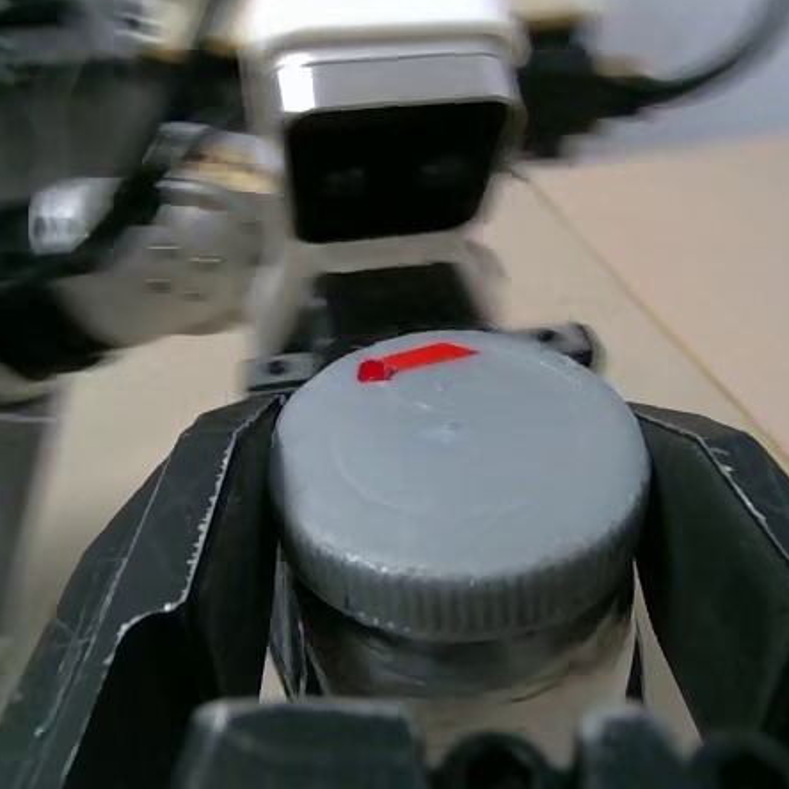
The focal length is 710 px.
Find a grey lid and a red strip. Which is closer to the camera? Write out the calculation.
Grey lid: at (459, 496), depth ≈ 7.8 cm
Red strip: at (443, 352), depth ≈ 10.6 cm
Depths: 7.8 < 10.6
Closer: grey lid
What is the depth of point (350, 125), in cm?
12.2
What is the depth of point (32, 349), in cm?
24.5
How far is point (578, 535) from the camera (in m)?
0.074
